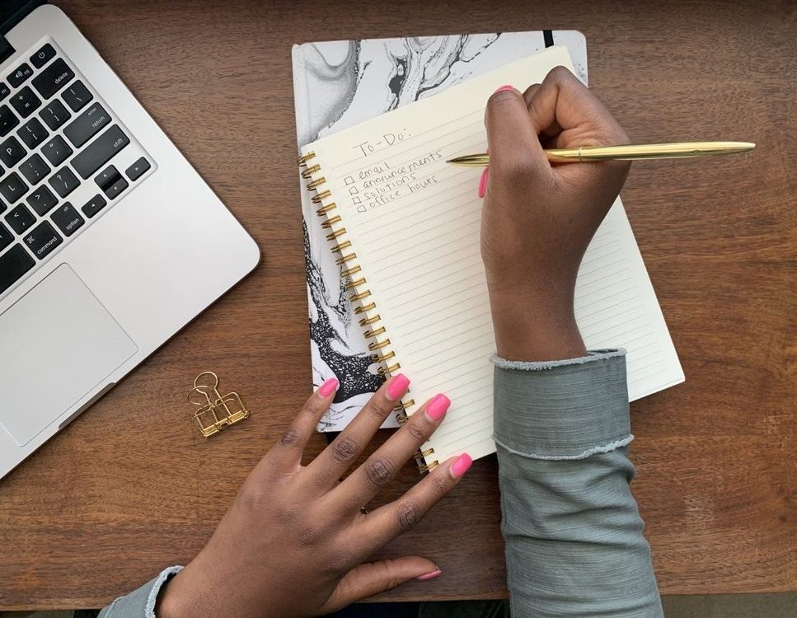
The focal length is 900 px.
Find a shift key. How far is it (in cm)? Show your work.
Location: (100, 152)
Edge pixels: (77, 171), (123, 133)
Size in the image = sqrt((123 - 77)^2 + (171 - 133)^2) = 60 px
Physical size ≈ 3.6 cm
Depth = focal length * physical size / size in the image = 900 * 3.6 / 60 = 54.0 cm
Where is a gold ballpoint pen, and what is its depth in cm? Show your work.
Location: (624, 152)
Edge pixels: (446, 161), (755, 147)
Size in the image = sqrt((755 - 446)^2 + (161 - 147)^2) = 309 px
Physical size ≈ 16.5 cm
Depth = focal length * physical size / size in the image = 900 * 16.5 / 309 = 48.1 cm
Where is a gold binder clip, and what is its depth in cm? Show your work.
Location: (214, 405)
Edge pixels: (196, 376), (228, 424)
Size in the image = sqrt((228 - 196)^2 + (424 - 376)^2) = 58 px
Physical size ≈ 3.6 cm
Depth = focal length * physical size / size in the image = 900 * 3.6 / 58 = 55.9 cm
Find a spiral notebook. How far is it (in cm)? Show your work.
Location: (444, 268)
Edge pixels: (342, 133), (632, 396)
Size in the image = sqrt((632 - 342)^2 + (396 - 133)^2) = 391 px
Physical size ≈ 24.2 cm
Depth = focal length * physical size / size in the image = 900 * 24.2 / 391 = 55.7 cm
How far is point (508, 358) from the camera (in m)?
0.525
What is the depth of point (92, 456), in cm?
56.1
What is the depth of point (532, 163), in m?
0.481
